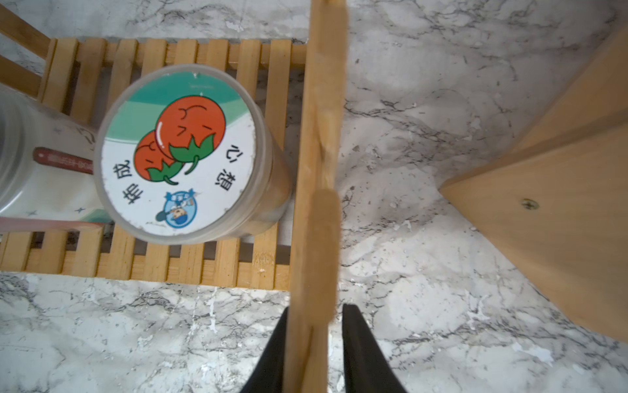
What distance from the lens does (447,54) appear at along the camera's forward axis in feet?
0.714

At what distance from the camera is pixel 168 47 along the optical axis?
0.215m

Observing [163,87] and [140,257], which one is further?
[140,257]

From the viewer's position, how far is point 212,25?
234 mm

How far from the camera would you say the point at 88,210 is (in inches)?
6.15

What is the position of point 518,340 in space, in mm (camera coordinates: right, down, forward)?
(171, 112, 183)

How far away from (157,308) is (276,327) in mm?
179

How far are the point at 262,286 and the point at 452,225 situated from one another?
17.3cm

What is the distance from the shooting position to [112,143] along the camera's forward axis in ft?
0.341

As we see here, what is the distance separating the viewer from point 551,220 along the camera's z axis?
125 millimetres

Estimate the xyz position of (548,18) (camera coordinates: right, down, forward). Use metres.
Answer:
(0.236, -0.168, 0.218)

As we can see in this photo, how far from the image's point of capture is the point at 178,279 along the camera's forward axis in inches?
7.09

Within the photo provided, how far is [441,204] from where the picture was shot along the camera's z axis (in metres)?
0.200

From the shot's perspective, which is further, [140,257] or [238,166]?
[140,257]

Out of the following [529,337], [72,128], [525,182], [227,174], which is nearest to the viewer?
[227,174]

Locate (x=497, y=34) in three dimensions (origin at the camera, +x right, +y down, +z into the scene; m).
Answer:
(0.185, -0.152, 0.218)

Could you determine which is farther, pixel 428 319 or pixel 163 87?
pixel 428 319

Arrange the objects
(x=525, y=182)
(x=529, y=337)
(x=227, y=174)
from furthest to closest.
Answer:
(x=529, y=337) > (x=525, y=182) > (x=227, y=174)

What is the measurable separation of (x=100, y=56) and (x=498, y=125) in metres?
0.387

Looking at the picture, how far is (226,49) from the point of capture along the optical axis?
0.683 ft

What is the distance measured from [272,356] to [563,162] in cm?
14.1

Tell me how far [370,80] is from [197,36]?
186 mm

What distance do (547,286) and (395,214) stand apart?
0.126 meters
